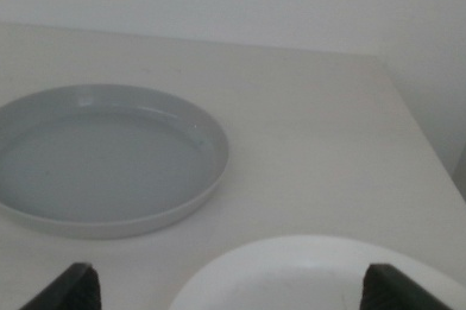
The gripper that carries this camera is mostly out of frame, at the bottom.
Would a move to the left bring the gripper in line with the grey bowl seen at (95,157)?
yes

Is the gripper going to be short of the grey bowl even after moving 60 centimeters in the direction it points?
no

